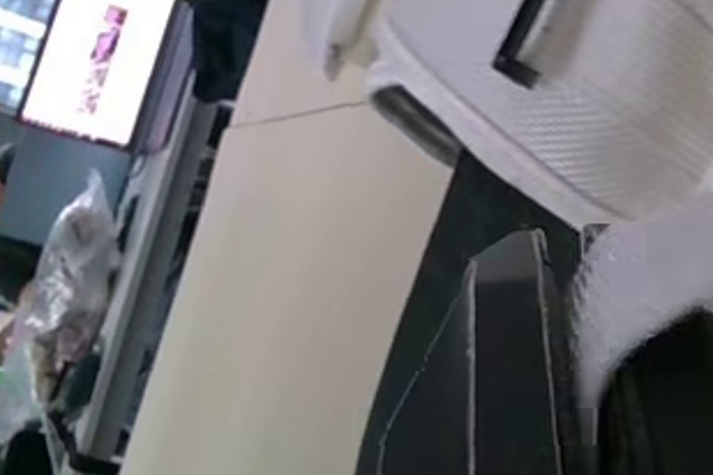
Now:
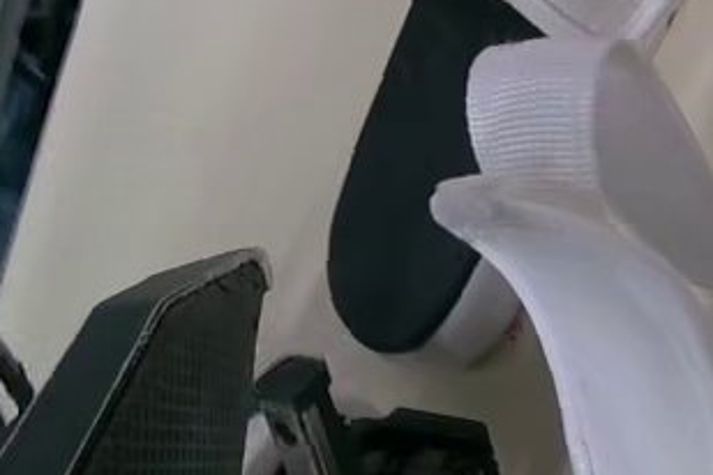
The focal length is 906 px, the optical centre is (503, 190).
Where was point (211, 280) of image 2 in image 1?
on the gripper
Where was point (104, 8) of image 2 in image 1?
[219, 204]
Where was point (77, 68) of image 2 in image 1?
[192, 265]
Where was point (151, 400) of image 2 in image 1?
on the gripper
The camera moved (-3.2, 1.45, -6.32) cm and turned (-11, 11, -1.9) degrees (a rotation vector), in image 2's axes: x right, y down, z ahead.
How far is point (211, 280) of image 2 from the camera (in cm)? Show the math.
Match in image 1: it moves with the camera, so can't triangulate
Estimated depth ≈ 8.8 cm
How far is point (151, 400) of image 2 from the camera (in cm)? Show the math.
Match in image 1: it moves with the camera, so can't triangulate
Estimated depth ≈ 7.1 cm
